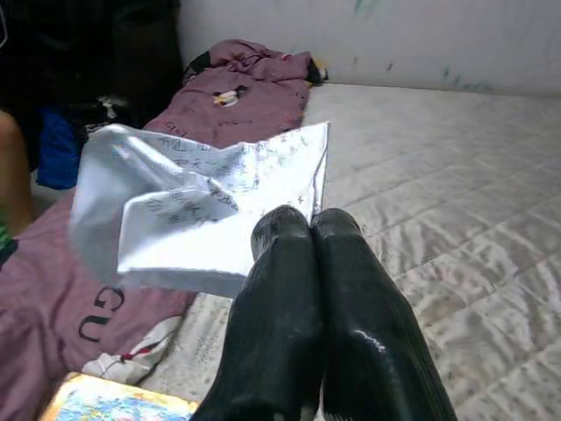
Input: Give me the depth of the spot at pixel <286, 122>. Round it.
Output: About 37 inches
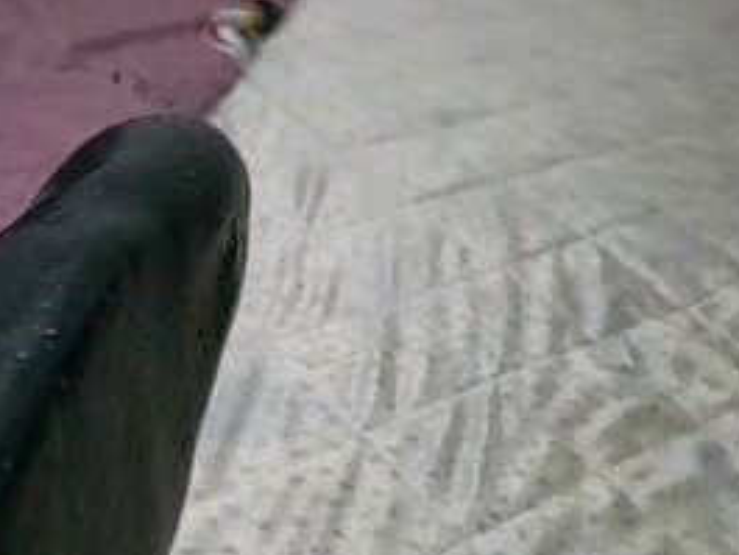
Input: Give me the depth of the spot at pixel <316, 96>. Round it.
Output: About 38 inches
